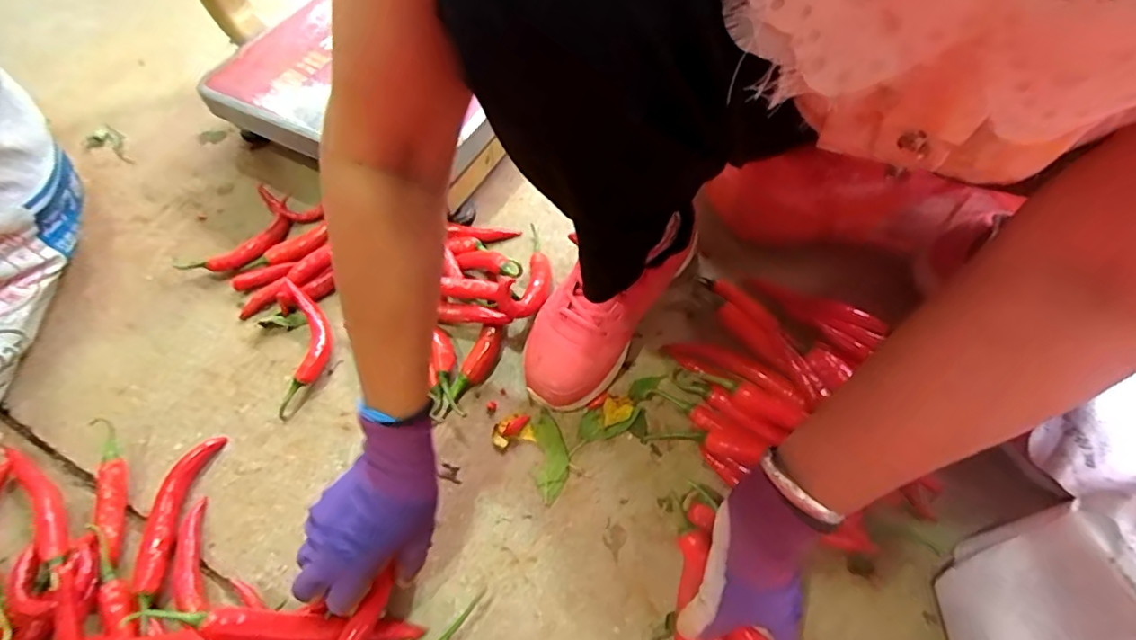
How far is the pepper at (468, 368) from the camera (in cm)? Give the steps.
Edges: (500, 326), (439, 419)
True size ~ 10.3 cm
Size in pixels = sqrt((500 - 439)**2 + (419 - 326)**2) = 111 px
Focal length ~ 550 px
Depth = focal length * true size / size in pixels = 550 * 10.3 / 111 = 51.0 cm
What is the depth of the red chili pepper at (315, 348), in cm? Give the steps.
Edges: (286, 277), (282, 419)
True size ~ 13.7 cm
Size in pixels = sqrt((286 - 282)**2 + (419 - 277)**2) = 142 px
Depth = focal length * true size / size in pixels = 550 * 13.7 / 142 = 53.1 cm
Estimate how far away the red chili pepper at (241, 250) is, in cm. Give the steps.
Edges: (181, 269), (286, 217)
True size ~ 12.6 cm
Size in pixels = sqrt((286 - 181)**2 + (269 - 217)**2) = 117 px
Depth = focal length * true size / size in pixels = 550 * 12.6 / 117 = 59.2 cm
